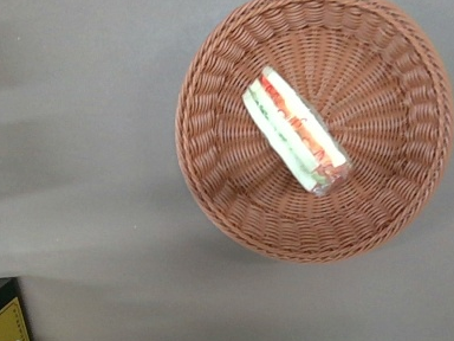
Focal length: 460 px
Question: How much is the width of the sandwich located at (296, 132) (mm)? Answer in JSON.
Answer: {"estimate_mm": 54}

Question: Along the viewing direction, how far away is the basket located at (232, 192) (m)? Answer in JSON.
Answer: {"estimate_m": 0.542}

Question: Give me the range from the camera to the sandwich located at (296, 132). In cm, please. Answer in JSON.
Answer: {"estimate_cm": 44.2}

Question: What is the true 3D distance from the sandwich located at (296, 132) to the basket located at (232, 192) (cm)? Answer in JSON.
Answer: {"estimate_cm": 13.2}

